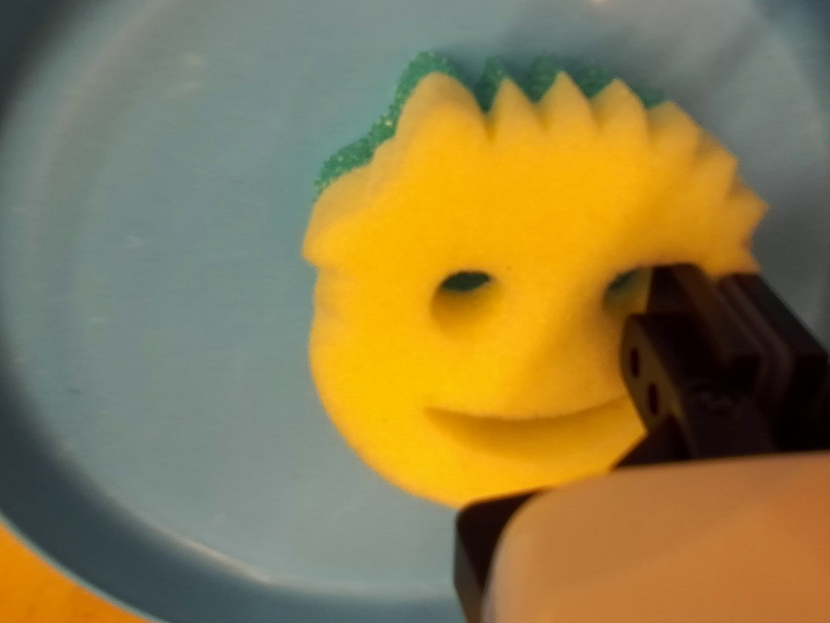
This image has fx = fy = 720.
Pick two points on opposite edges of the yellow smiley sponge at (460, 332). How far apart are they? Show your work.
Real span ≈ 9.5 cm
Edge pixels: (369, 465), (629, 88)
Span in the image = sqrt((629 - 369)^2 + (465 - 88)^2) = 458 px
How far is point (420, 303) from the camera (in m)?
0.143
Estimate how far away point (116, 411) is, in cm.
20.1
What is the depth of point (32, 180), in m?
0.161
